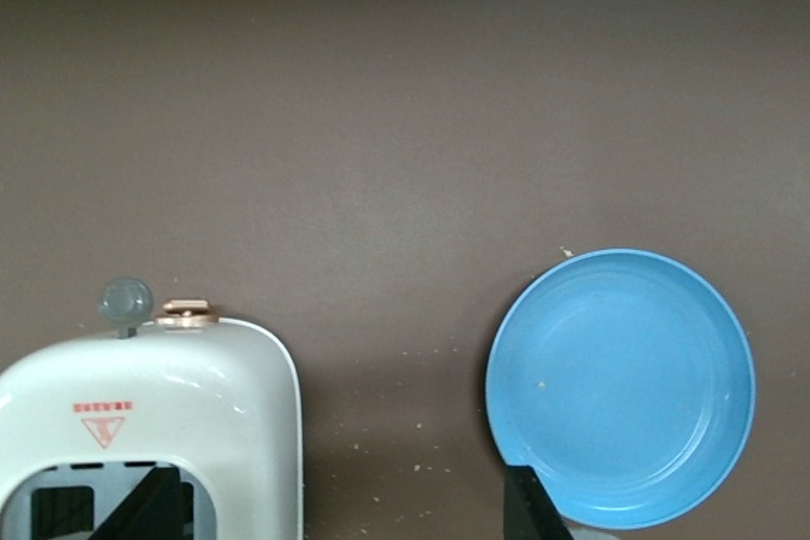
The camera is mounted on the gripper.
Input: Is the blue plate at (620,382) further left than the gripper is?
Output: No
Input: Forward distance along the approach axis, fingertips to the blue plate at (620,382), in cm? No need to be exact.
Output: 24 cm
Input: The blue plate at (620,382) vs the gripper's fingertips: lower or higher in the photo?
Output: Higher
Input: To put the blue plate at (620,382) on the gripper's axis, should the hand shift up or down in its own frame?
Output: Down
